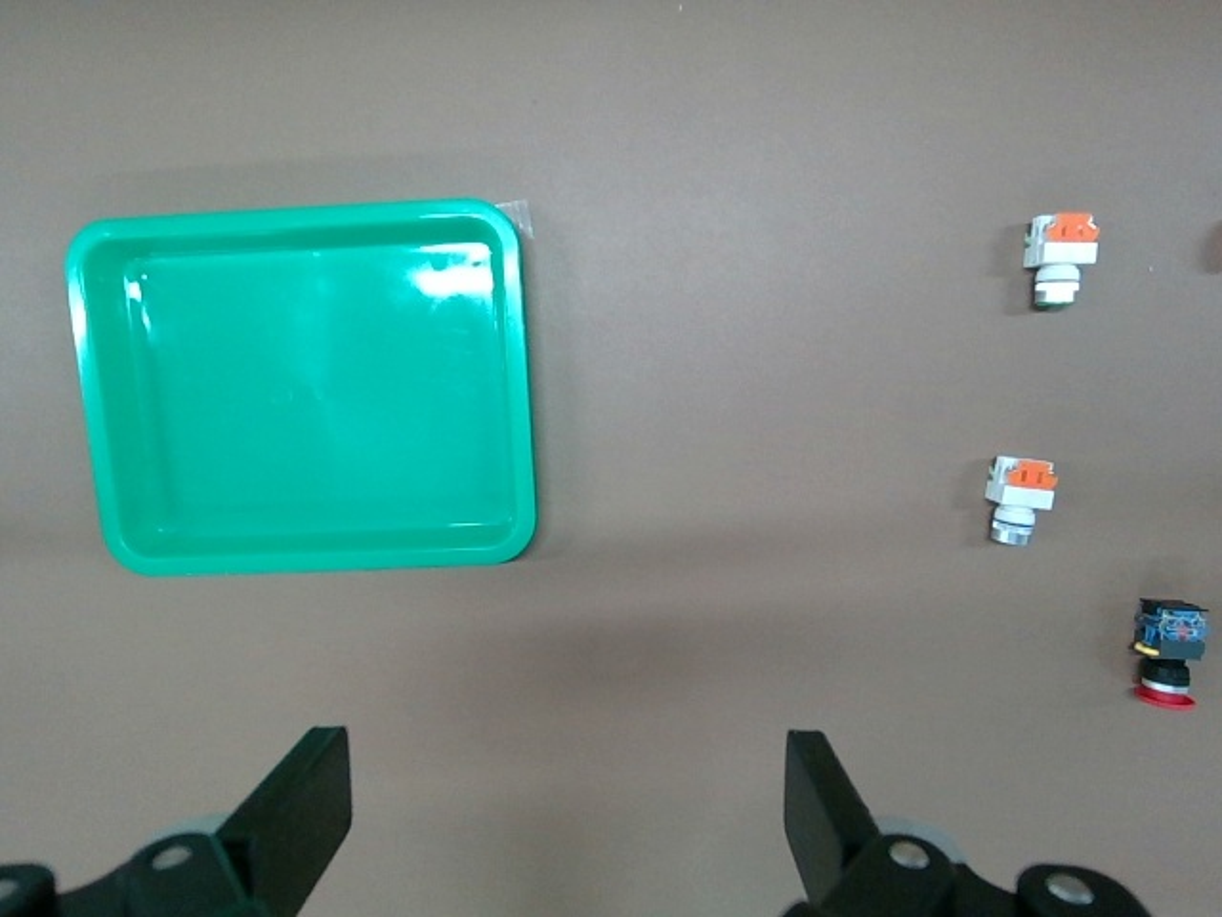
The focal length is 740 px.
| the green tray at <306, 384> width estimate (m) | 0.340 |
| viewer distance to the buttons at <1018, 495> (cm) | 53.5 |
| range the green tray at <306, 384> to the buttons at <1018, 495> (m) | 0.539 |
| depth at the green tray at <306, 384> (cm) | 56.8 |
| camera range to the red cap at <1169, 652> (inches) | 21.3 |
